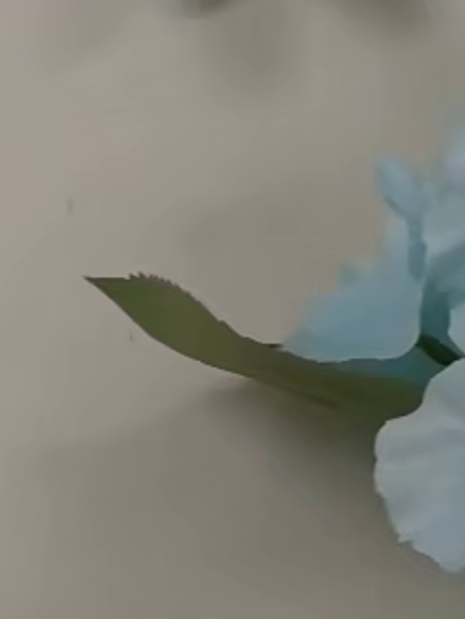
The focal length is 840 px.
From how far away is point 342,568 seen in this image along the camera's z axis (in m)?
0.19

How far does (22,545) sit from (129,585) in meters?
0.03

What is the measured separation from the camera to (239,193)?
0.24 meters

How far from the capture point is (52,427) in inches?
8.62

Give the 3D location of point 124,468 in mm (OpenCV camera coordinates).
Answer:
(-27, 41, 212)

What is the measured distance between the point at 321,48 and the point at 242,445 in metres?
0.12

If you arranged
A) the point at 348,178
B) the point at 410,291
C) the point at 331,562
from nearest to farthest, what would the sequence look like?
the point at 410,291, the point at 331,562, the point at 348,178

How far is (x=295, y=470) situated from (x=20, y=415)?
0.07 m

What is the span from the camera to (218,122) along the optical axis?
9.65 inches

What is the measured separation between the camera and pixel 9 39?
10.56 inches

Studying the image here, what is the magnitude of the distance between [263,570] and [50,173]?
127 mm

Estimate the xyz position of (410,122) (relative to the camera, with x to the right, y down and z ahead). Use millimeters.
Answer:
(49, -50, 235)

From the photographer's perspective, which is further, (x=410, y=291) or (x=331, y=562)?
(x=331, y=562)

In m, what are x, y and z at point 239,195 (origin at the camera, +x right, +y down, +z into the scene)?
(0.002, -0.030, 0.235)

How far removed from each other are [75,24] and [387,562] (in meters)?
0.18

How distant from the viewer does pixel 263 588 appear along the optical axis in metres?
0.19

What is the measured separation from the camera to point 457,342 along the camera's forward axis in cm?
12.4

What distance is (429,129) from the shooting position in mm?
233

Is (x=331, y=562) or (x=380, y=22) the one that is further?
(x=380, y=22)

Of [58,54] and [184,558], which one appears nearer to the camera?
[184,558]

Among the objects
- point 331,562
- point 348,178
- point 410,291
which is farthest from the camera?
point 348,178

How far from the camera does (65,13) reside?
10.56 inches
